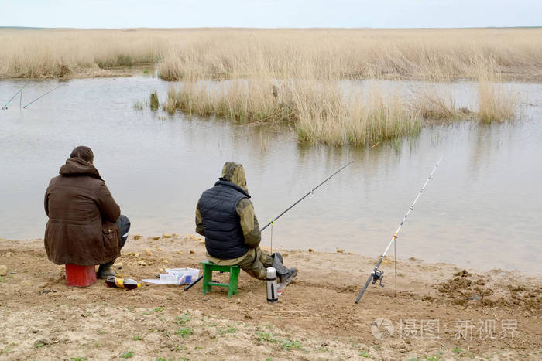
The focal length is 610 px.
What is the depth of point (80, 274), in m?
4.602
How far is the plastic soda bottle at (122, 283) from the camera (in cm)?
458.2
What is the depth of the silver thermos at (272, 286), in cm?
443.0
